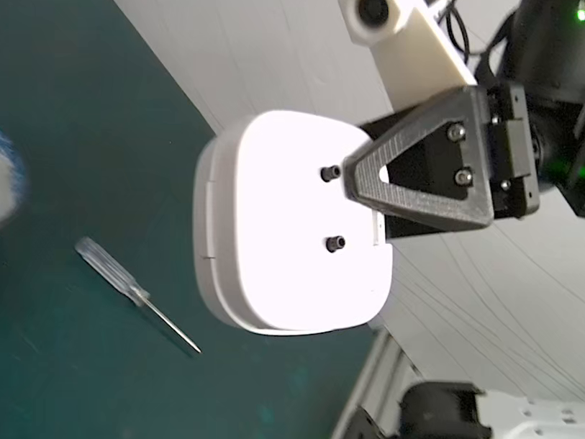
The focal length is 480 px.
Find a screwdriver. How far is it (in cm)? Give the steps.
Position in the image: (88, 246)
Edge pixels: (79, 241), (200, 352)
Size in the image = √((200 - 79)² + (352 - 241)²) = 164 px
Real size ≈ 14.5 cm
Depth = focal length × real size / size in the image = 480 × 14.5 / 164 = 42.4 cm
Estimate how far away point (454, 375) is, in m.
0.731
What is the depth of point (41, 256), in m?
0.398
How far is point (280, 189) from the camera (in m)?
0.196
